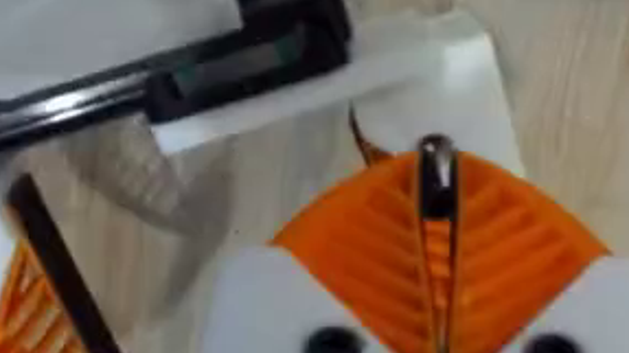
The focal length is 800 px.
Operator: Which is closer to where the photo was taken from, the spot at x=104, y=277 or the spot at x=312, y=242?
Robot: spot at x=312, y=242
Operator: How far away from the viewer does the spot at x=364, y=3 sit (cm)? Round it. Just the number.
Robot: 37
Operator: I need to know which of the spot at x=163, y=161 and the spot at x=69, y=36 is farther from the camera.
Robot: spot at x=163, y=161
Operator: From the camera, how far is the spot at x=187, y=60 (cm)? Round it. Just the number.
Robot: 18
